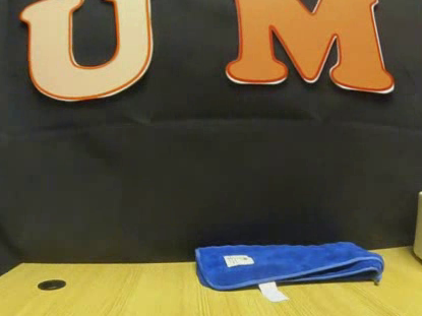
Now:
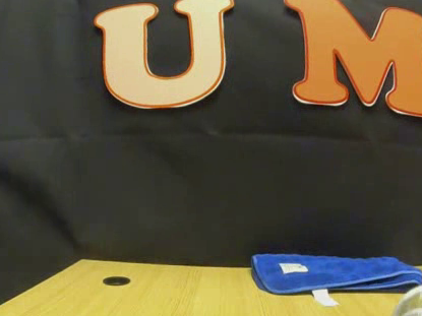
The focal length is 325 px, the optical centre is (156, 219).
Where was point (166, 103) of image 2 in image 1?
[93, 93]
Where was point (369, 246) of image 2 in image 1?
[322, 232]
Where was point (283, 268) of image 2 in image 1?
[227, 261]
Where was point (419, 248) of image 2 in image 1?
[375, 232]
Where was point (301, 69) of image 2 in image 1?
[235, 48]
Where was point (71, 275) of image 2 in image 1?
[8, 281]
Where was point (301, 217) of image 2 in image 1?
[244, 206]
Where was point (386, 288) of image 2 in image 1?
[342, 277]
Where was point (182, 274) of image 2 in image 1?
[122, 273]
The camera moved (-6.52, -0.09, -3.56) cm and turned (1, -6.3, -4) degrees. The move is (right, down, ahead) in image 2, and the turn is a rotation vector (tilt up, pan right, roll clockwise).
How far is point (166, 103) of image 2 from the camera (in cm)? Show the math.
Match in image 1: (93, 93)
Lens distortion: too large to triangulate
Depth by eye ≈ 68.2 cm
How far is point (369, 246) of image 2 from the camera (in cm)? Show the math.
Match in image 1: (322, 232)
Lens distortion: too large to triangulate
Depth by eye ≈ 63.3 cm
